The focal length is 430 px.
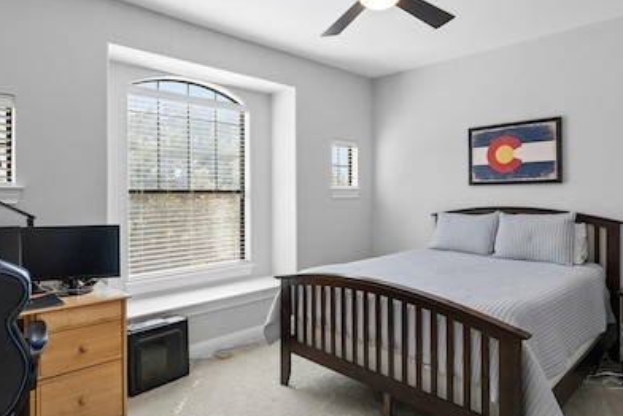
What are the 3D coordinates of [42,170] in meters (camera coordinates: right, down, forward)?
(-1.69, -0.24, 2.74)

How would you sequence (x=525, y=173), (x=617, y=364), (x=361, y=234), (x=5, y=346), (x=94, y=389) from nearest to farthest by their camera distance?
(x=5, y=346), (x=94, y=389), (x=617, y=364), (x=525, y=173), (x=361, y=234)

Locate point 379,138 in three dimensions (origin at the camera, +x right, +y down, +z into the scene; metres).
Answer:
(0.81, -0.83, 5.05)

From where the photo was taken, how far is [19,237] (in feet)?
7.91

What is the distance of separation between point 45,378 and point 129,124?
204cm

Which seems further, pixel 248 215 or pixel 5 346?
pixel 248 215

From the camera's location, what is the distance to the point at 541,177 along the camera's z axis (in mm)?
3755

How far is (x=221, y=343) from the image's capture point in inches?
144

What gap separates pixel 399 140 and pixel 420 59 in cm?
92

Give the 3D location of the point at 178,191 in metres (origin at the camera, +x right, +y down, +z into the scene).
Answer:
(-1.18, -0.16, 3.87)

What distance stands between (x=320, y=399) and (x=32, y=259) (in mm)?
1925

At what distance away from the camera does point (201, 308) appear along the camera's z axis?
3.52 m

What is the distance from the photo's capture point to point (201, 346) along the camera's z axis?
139 inches

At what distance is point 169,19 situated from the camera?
333cm

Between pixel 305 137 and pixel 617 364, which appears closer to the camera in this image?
pixel 617 364

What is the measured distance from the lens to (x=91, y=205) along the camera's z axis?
2.95 meters

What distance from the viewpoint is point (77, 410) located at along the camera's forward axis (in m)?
2.34

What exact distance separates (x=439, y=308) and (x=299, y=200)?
243 cm

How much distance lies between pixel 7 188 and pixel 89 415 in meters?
1.40

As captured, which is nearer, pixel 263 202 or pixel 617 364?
pixel 617 364

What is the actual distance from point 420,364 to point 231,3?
2701 mm

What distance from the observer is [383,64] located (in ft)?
14.8

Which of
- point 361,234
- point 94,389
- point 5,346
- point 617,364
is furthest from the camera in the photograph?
point 361,234
